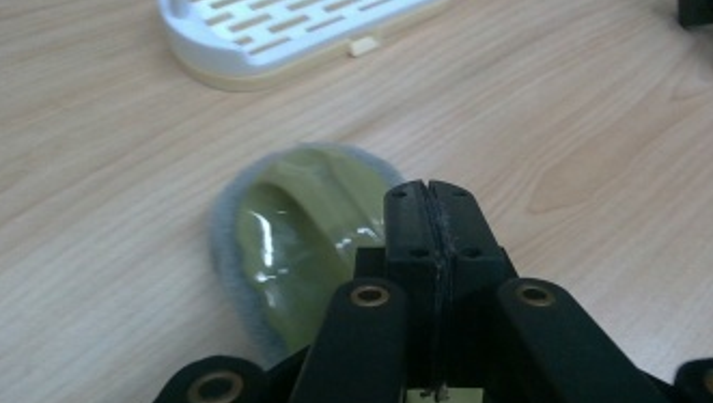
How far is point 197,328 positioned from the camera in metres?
0.173

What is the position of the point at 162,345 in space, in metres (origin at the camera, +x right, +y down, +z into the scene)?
(-0.069, 0.051, 0.169)

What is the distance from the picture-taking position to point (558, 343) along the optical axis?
0.061 m

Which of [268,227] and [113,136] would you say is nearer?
[268,227]

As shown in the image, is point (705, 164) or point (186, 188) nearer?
point (186, 188)

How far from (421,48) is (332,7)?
2.01 inches

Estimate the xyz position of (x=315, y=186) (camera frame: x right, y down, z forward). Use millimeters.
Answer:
(-13, -5, 150)

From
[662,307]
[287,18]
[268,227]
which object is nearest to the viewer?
[268,227]

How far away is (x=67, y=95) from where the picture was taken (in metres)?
0.215

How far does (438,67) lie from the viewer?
24.6 centimetres

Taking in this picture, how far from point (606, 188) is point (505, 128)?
57 mm

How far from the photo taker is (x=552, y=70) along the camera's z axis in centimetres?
25.5

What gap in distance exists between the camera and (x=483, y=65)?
0.250 meters

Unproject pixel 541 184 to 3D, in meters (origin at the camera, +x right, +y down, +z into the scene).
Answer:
(0.088, -0.008, 0.218)

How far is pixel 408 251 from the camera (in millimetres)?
85

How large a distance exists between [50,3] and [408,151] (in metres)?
0.191

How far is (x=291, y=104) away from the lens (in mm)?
225

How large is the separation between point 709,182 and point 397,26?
182 millimetres

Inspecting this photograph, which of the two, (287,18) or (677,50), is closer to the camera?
(287,18)

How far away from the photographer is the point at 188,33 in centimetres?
20.3

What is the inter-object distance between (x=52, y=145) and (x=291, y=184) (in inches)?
4.72

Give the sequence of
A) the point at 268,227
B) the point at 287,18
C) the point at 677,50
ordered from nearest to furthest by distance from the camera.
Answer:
the point at 268,227
the point at 287,18
the point at 677,50

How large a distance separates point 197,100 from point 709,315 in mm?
249
